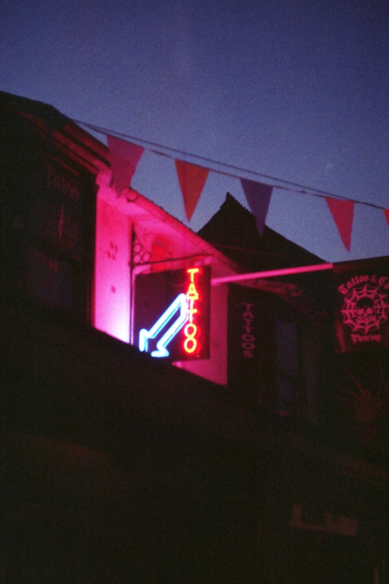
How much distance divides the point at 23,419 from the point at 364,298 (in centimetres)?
697

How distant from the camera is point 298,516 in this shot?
42.2 feet

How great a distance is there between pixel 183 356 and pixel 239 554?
3.08m

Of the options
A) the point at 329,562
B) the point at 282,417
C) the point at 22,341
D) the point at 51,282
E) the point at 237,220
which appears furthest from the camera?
the point at 237,220

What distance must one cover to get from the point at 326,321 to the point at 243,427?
7.73m

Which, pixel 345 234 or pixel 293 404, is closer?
pixel 345 234

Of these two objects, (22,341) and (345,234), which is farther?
(345,234)

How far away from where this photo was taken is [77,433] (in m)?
8.30

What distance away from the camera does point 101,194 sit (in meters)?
11.2

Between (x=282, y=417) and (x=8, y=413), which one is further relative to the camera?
(x=282, y=417)

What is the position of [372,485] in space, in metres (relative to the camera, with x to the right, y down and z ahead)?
(3.58, 3.88, 14.98)

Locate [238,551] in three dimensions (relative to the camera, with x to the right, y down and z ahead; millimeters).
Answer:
(662, 3878, 11181)

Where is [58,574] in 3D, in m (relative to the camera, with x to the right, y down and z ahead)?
(-1.38, 2.85, 7.55)

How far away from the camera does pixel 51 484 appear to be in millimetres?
7694

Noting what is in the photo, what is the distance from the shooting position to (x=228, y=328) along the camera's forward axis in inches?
575

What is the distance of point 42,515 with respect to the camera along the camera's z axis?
7.46 metres

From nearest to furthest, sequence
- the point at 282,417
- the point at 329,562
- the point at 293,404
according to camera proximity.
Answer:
the point at 282,417 < the point at 329,562 < the point at 293,404

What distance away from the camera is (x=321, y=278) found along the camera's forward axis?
19.4 m

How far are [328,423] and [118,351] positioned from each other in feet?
35.2

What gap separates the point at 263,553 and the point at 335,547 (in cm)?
336

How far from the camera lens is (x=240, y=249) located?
51.8 ft

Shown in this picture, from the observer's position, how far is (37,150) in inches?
375

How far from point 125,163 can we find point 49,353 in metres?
2.74
